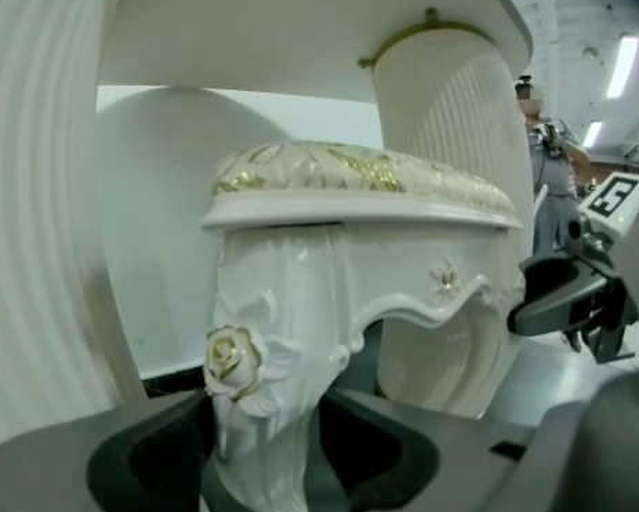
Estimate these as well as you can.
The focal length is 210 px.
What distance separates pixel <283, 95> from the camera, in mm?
About 500 mm.
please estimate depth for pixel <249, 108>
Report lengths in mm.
Close to 442 mm.
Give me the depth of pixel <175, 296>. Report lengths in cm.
35.5 cm.
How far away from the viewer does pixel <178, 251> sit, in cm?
I'd say 35.9 cm.
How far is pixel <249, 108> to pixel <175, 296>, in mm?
I'd say 471 mm.
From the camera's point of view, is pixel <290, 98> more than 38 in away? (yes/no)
No.
